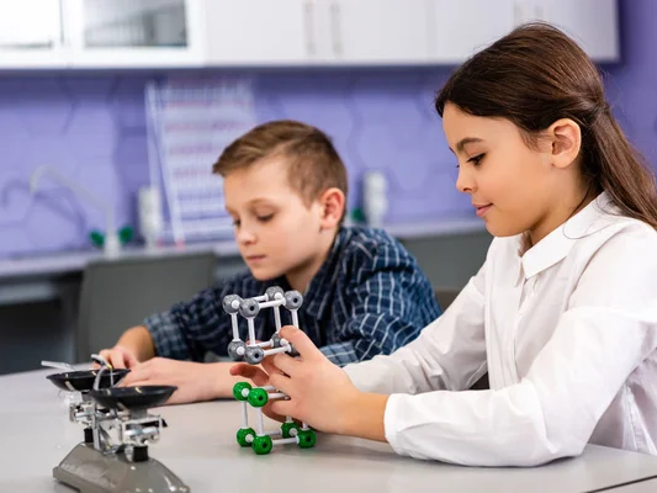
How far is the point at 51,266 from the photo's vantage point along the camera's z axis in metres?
3.19

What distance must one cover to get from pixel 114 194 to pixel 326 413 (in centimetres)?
287

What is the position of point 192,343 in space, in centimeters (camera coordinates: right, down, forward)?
(-25, 18, 204)

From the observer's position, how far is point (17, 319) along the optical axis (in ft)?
11.7

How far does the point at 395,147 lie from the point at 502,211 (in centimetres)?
320

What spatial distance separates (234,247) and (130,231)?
0.50 meters

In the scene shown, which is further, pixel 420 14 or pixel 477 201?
pixel 420 14

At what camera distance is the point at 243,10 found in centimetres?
380

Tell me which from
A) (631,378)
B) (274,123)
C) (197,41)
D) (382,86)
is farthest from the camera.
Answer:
(382,86)

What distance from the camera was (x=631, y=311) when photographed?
3.72 feet

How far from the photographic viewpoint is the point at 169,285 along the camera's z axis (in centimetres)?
294

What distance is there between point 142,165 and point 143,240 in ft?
0.89

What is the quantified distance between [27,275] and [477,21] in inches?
81.5

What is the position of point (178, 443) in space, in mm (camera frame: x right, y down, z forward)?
(-165, 215, 1213)

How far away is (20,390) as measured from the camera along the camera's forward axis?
1.62m

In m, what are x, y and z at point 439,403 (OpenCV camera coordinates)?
(0.11, 0.15, 1.09)

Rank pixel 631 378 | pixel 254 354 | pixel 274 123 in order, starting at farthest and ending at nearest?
pixel 274 123 → pixel 631 378 → pixel 254 354

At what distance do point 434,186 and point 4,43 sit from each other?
6.28 ft

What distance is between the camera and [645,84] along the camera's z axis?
15.3 feet

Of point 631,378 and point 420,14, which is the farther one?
point 420,14

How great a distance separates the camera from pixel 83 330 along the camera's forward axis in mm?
2776

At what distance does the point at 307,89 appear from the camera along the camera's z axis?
426 cm

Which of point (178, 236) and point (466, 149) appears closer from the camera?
point (466, 149)
